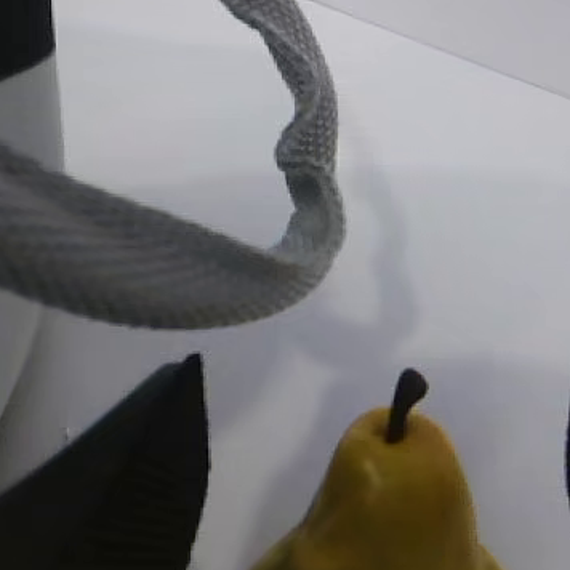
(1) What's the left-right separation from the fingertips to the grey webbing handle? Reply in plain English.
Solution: The left-right offset of the grey webbing handle with respect to the end effector is 3.5 cm left.
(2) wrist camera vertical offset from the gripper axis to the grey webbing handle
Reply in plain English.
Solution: In the end effector's frame, the grey webbing handle's up/down displacement from the approach line is 3.7 cm up.
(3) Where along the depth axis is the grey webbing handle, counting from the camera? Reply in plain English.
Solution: The range from the camera to the grey webbing handle is 8.7 cm.
